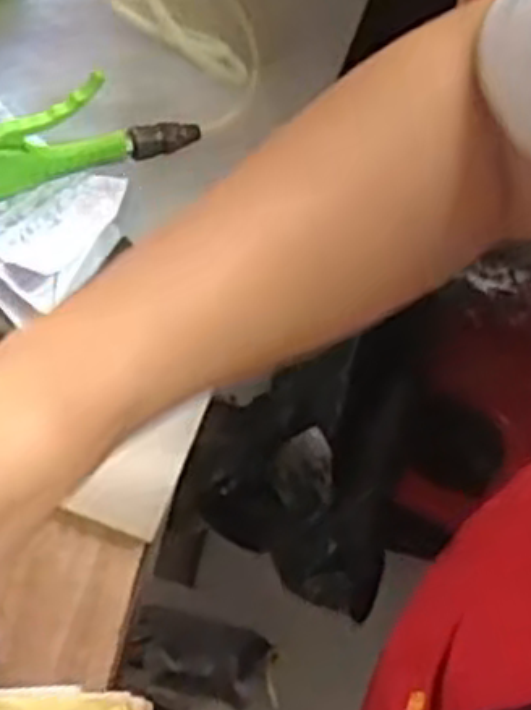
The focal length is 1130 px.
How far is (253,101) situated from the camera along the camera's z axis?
76.4 cm

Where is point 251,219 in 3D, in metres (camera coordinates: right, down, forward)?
(-0.005, -0.045, 0.372)

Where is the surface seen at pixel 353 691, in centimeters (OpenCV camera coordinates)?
(8.2, 31.8, 110.5)

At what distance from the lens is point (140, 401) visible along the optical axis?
34.6cm

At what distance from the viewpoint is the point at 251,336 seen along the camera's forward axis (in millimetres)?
368

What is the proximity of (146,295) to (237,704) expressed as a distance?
2.337 ft

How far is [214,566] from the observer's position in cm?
111.3

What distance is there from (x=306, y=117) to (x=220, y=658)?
27.64 inches

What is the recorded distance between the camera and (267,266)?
0.366 meters

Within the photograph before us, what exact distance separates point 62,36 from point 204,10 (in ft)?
0.336

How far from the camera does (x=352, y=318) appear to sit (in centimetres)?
39.2

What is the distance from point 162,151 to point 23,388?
1.401ft

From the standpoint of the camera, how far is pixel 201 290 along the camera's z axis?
0.361m

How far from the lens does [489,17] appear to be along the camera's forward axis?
0.389 m

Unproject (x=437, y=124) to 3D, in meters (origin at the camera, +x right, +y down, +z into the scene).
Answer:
(0.058, -0.079, 0.385)

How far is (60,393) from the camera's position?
13.38 inches
